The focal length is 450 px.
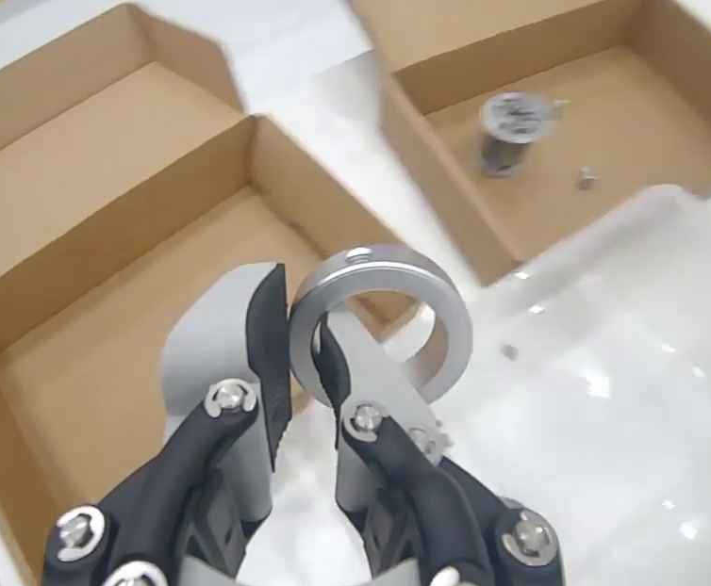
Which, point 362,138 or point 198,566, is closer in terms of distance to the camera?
point 198,566

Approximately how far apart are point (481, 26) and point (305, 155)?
223 mm

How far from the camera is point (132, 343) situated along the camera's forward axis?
0.363m

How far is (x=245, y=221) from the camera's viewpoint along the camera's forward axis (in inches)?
16.49

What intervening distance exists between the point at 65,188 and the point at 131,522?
15.41 inches

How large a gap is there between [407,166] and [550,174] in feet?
0.433

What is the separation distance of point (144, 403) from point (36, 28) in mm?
1504

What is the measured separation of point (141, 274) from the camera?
0.391m

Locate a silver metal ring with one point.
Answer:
(380, 317)

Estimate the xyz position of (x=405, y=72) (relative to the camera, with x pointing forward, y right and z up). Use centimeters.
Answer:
(41.8, 4.4, 19.8)

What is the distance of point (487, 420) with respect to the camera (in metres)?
0.358

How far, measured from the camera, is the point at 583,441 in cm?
35.7

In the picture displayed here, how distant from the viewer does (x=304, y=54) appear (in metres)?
1.220

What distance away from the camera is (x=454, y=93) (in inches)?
18.88

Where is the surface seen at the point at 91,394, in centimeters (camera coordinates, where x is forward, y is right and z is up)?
(34.2, -21.7, -8.4)

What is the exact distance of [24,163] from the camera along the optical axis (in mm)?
391

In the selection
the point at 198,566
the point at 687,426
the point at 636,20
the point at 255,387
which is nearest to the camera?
the point at 198,566
